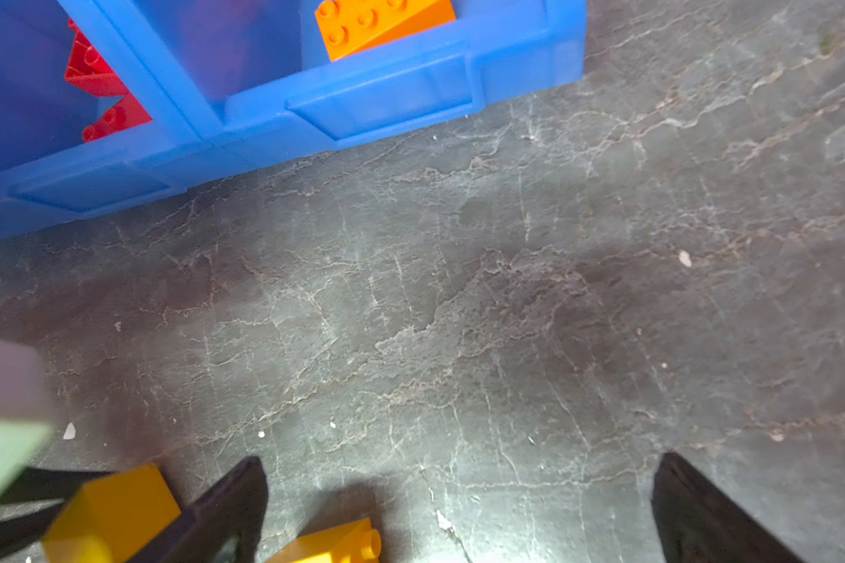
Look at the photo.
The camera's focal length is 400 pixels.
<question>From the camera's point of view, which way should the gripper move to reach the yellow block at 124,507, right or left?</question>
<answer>left</answer>
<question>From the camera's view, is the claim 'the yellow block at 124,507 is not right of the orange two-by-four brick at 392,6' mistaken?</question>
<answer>no</answer>
